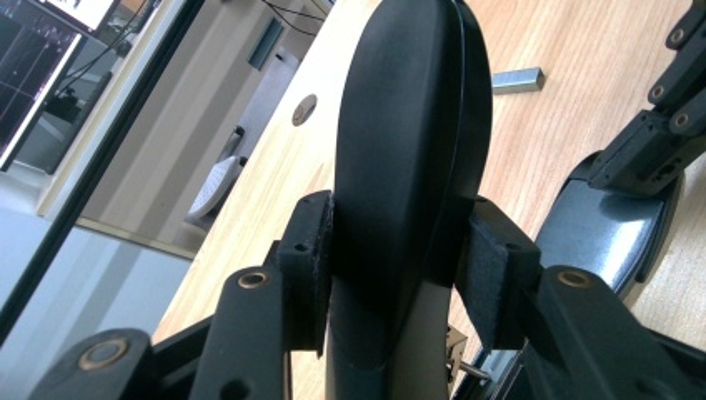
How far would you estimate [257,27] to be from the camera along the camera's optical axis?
56.10 inches

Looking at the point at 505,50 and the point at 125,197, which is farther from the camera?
the point at 125,197

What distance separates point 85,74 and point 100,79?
7.4cm

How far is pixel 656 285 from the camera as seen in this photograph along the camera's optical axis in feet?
0.547

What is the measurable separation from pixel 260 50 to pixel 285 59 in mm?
775

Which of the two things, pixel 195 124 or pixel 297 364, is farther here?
pixel 195 124

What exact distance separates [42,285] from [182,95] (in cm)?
77.2

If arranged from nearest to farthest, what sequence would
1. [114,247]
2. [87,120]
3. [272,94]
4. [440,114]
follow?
[440,114]
[114,247]
[87,120]
[272,94]

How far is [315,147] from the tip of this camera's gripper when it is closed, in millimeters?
320

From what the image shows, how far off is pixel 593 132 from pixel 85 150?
1.331 meters

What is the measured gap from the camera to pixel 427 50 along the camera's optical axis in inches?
2.65

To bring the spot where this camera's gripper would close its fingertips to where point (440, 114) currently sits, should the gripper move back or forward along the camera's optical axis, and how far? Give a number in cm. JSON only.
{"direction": "back", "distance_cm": 4.5}

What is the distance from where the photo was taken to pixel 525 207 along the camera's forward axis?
0.224 meters

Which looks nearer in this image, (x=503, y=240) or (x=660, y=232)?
(x=503, y=240)

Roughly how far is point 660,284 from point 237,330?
0.645 feet

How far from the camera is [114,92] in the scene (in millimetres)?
1182

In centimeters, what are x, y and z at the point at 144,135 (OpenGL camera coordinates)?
(-74.2, 22.4, -127.9)

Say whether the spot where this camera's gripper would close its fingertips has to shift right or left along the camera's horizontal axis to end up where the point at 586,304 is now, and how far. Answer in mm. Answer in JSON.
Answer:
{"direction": "right", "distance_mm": 29}

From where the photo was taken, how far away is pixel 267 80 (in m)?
2.242

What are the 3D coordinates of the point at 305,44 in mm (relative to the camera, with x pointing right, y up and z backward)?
(-239, 795, -1852)

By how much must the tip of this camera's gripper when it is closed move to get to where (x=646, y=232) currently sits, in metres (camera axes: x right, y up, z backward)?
(0.126, -0.009, -0.053)

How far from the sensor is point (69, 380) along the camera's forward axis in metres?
0.047

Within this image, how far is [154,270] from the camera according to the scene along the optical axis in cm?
133.9

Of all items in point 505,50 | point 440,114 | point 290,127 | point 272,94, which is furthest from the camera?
point 272,94

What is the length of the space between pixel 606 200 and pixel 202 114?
1.448 m

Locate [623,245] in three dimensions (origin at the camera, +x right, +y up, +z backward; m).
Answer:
(0.129, -0.022, -0.170)

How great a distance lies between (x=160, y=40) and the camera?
1000mm
